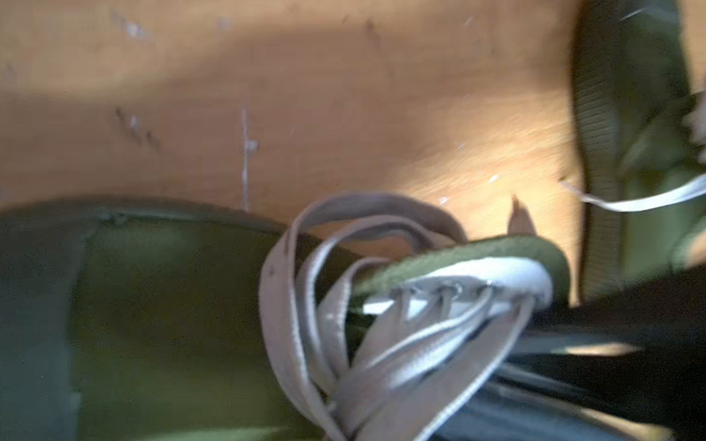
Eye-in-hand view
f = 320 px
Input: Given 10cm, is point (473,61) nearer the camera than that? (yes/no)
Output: no
